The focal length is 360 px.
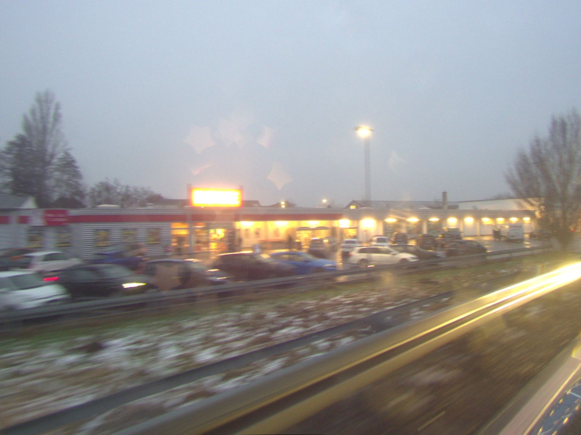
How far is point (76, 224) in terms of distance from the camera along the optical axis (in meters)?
34.6

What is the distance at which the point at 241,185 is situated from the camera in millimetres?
40137

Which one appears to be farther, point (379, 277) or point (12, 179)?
point (12, 179)

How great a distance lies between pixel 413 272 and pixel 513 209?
63558 mm

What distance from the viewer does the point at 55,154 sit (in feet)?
259

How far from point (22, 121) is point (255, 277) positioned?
83078 millimetres

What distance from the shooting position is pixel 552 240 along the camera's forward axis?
17.8 metres

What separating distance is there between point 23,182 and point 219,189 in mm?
46629

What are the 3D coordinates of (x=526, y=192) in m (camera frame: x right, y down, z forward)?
(12.70, -1.29, 19.49)

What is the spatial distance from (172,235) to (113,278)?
22.8 metres

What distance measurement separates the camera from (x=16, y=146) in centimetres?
6446

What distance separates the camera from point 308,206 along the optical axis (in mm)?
45644

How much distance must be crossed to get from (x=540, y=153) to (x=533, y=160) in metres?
0.46

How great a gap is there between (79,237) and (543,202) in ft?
121

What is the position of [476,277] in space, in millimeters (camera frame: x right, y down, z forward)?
(10500, 3226, 20417)

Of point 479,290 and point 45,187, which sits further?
point 45,187

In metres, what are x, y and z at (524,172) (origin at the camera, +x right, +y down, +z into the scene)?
(11.42, -2.11, 17.69)

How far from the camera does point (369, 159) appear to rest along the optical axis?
2078cm

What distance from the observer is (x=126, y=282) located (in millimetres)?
13846

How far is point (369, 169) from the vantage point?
20.7 meters

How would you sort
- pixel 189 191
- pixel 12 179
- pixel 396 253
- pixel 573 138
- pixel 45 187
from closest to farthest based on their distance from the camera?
1. pixel 573 138
2. pixel 396 253
3. pixel 189 191
4. pixel 12 179
5. pixel 45 187

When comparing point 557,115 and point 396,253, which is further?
point 396,253

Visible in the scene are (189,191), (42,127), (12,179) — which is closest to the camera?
(189,191)
